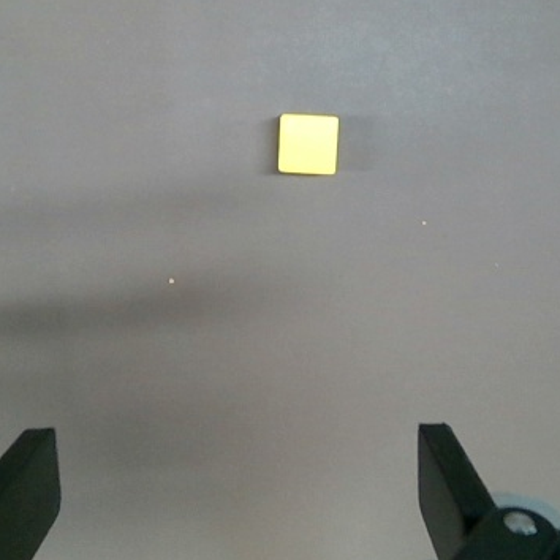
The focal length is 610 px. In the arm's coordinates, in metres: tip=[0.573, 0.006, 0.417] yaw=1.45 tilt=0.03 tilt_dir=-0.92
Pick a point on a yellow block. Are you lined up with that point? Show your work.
Yellow block: at (307, 144)
Spot straight below the gripper: (274, 215)
Gap right in the picture ≈ 0.030 m
Gap up in the picture ≈ 0.068 m
Picture right, in the arm's axes = (cos(yaw), sin(yaw)) = (cos(1.45), sin(1.45)) = (0.121, 0.993)
Picture up, in the arm's axes = (-sin(yaw), cos(yaw)) = (-0.993, 0.121)
Move = gap right · picture right + gap up · picture up = 0.030 · (0.121, 0.993) + 0.068 · (-0.993, 0.121) = (-0.064, 0.038) m
Goal = tip + move = (0.573, 0.006) + (-0.064, 0.038) = (0.509, 0.044) m
Length of the move = √((-0.064)² + 0.038²) = 0.074 m
Lined up (within 0.02 m)? 0.074 ≥ 0.02, so no
